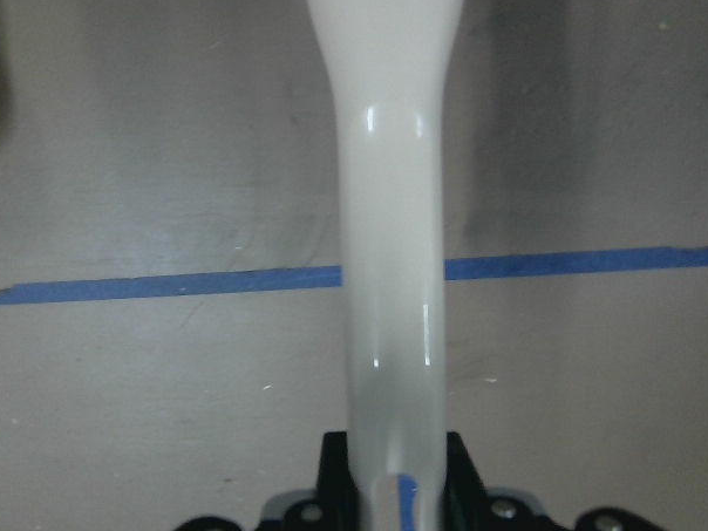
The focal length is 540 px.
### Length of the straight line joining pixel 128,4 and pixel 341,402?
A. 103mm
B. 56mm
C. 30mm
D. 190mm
D

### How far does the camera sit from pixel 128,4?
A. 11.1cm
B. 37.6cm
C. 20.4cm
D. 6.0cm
C

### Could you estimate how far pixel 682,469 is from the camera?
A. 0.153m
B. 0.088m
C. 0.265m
C

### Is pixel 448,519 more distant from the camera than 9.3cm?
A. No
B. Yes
B

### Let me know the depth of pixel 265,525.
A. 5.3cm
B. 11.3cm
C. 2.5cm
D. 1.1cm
B

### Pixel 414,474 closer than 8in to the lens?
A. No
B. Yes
B

